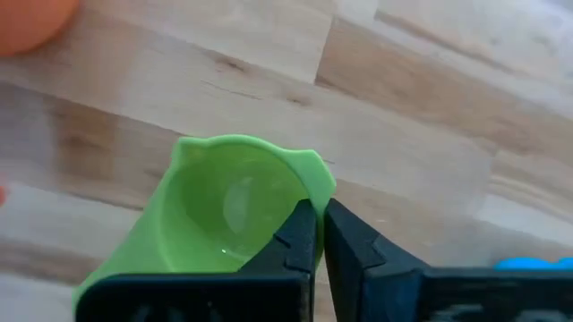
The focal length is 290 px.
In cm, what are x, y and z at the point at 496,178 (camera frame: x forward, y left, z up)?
(17.4, -12.4, -1.0)

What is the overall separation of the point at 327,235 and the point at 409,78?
0.379ft

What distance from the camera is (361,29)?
0.510ft

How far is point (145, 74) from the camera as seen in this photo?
14.1cm

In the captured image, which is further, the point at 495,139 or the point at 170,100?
the point at 495,139

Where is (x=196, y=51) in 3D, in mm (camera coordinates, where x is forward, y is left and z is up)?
(144, 47, 55)

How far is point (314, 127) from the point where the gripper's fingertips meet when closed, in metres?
0.060

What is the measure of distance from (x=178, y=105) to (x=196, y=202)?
5.0cm

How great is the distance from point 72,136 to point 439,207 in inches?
7.85

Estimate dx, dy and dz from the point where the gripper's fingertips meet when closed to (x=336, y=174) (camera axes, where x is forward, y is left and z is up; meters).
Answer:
(0.050, -0.014, 0.012)

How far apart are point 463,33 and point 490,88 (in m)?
0.036

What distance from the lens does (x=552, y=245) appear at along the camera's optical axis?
18.4 centimetres

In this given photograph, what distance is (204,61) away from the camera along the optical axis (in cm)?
14.5

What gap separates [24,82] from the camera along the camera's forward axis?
134 millimetres

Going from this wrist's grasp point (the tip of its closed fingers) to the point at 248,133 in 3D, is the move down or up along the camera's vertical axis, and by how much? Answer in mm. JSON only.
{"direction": "up", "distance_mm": 33}

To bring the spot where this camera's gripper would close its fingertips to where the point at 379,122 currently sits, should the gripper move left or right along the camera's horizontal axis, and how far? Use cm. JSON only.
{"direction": "right", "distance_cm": 3.8}

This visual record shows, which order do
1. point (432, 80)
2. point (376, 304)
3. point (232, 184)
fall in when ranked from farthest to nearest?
point (432, 80) > point (232, 184) > point (376, 304)

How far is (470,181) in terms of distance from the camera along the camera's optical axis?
172 mm

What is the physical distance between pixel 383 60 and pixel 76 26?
0.154 m

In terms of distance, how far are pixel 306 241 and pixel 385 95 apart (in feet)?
0.380

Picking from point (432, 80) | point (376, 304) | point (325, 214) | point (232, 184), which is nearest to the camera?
point (376, 304)

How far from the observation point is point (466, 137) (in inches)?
6.67

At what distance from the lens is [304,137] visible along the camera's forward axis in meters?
0.155

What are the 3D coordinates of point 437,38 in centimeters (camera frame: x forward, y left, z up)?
(16.2, -8.2, 7.0)

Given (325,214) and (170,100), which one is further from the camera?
(170,100)

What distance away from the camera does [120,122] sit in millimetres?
141

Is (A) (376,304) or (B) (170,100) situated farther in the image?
(B) (170,100)
